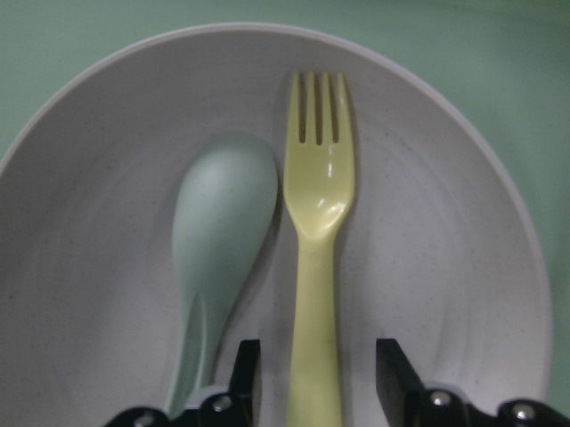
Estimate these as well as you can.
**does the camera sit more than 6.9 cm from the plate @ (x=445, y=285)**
yes

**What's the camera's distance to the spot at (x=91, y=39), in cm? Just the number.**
16.7

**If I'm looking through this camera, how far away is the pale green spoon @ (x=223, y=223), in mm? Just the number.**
142

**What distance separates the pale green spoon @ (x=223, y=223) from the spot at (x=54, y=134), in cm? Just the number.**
6.7

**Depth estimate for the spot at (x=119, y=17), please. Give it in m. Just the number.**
0.165

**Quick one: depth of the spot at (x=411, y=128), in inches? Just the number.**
5.3

